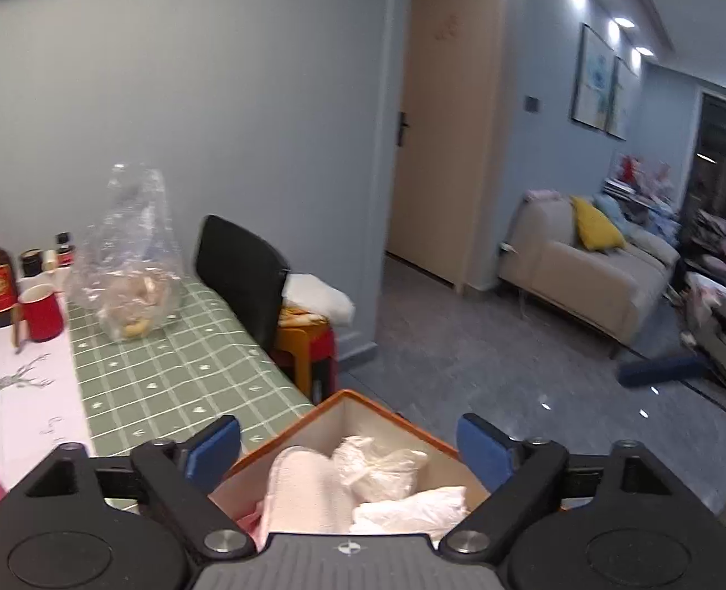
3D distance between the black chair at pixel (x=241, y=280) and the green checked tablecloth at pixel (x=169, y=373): 26.6 cm
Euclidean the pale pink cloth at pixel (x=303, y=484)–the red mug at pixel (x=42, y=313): 64.8 cm
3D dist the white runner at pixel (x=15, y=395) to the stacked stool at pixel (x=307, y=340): 74.9 cm
